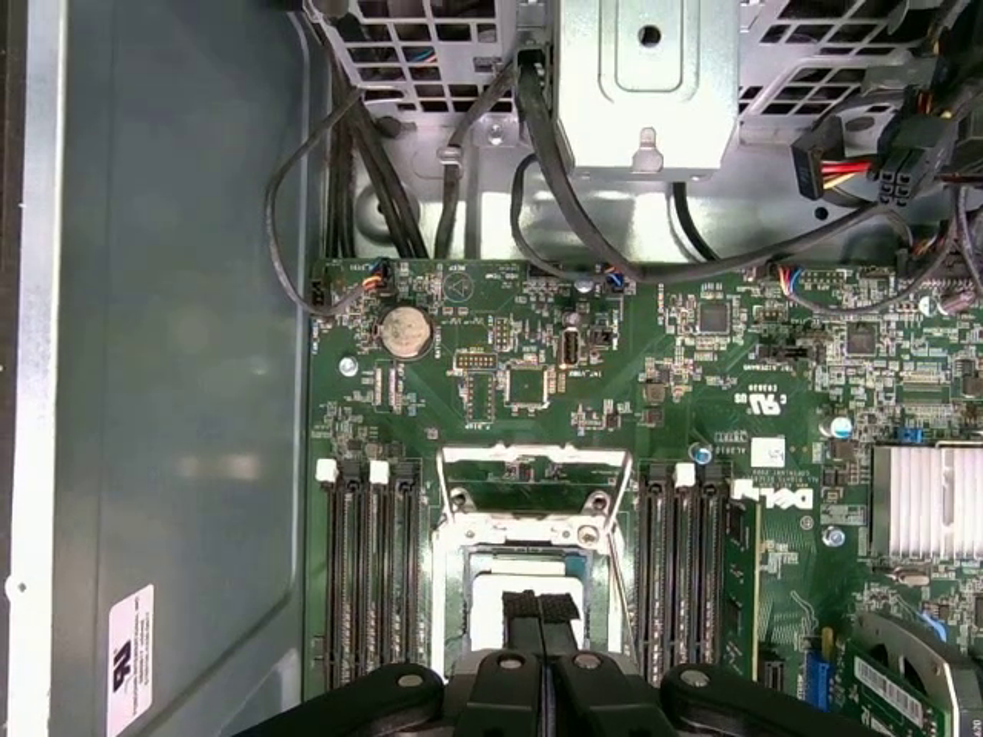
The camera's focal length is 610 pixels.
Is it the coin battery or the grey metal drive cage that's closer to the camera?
the grey metal drive cage
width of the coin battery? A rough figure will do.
22 mm
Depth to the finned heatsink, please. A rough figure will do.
228 mm
